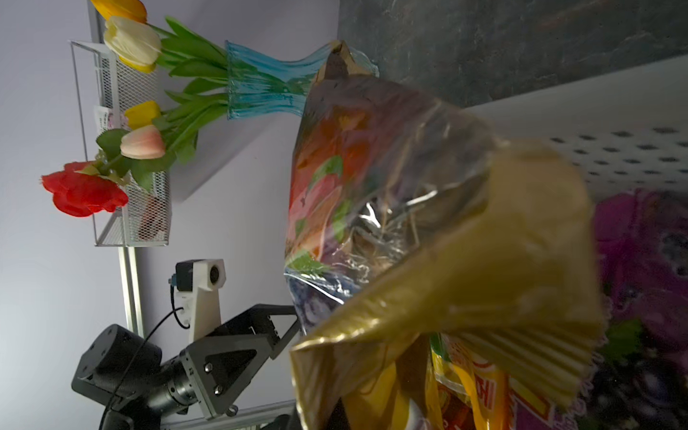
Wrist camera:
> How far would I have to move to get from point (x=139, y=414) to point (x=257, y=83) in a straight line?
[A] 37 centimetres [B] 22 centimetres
A
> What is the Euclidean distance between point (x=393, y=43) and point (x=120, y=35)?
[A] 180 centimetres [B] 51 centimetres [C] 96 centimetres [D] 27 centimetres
D
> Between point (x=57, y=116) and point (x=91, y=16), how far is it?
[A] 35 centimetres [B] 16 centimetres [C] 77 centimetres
B
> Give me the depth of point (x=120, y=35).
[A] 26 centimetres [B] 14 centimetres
A
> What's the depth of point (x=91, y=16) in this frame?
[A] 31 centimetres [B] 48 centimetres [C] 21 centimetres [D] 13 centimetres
B
